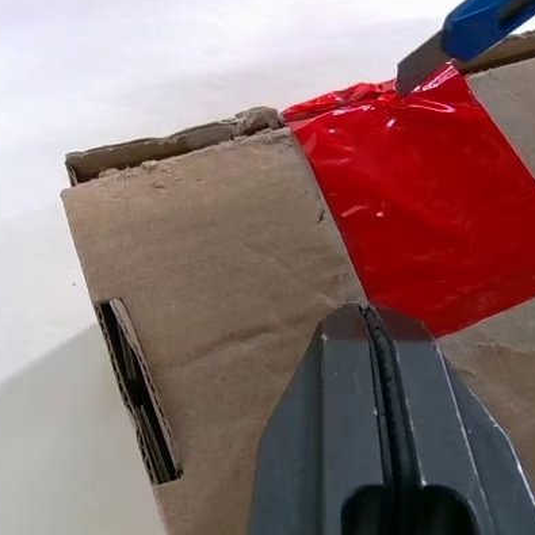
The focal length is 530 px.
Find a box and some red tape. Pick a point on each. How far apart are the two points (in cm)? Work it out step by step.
Box: pixel (213, 258), depth ≈ 10.9 cm
Red tape: pixel (454, 237), depth ≈ 12.0 cm
Offset across the image ≈ 5.2 cm
Depth offset = 12.0 - 10.9 = 1.1 cm
Straight-line distance = sqrt(offset across the image^2 + depth offset^2) = sqrt(5.2^2 + 1.1^2) = 5.3 cm
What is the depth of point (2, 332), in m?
0.150
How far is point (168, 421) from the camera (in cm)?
9.1
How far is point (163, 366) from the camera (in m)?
0.095
